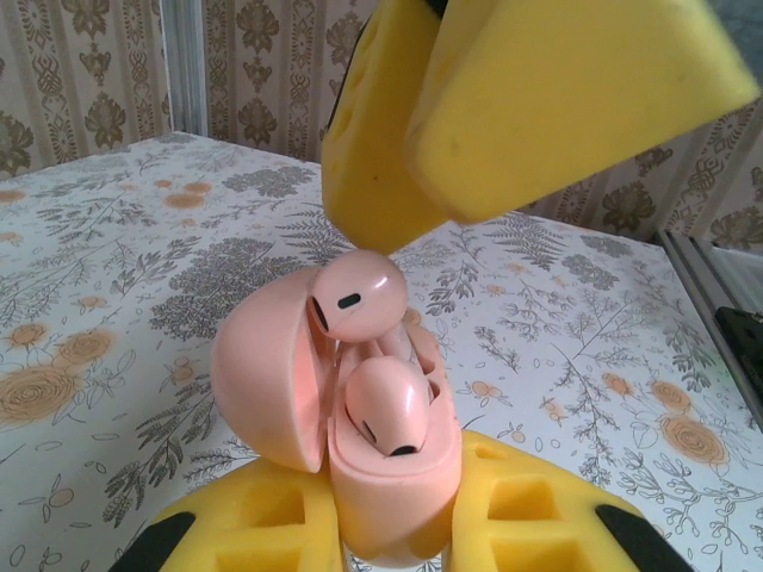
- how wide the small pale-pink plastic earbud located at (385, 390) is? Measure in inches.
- 0.5 inches
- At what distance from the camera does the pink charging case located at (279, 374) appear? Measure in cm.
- 6.0 centimeters
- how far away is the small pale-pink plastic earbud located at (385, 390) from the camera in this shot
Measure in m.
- 0.065 meters
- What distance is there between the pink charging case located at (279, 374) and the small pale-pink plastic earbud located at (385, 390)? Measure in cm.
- 1.5 centimeters
